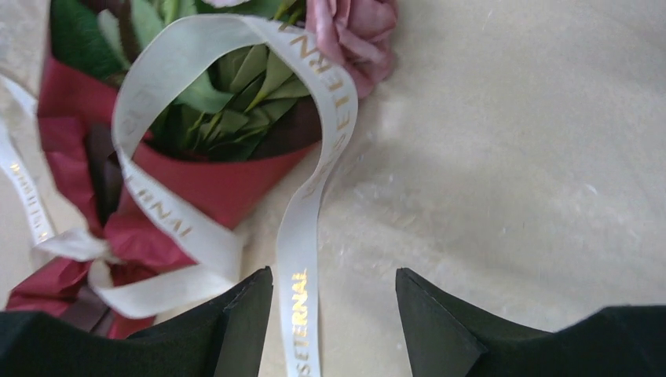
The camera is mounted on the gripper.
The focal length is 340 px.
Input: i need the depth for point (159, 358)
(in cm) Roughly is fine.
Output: 5cm
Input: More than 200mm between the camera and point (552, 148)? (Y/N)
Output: N
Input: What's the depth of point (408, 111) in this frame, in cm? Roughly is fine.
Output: 18cm
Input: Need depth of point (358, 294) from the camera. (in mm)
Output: 202mm
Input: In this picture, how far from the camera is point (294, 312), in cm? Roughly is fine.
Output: 22cm
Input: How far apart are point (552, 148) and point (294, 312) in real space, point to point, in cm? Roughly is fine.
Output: 17cm
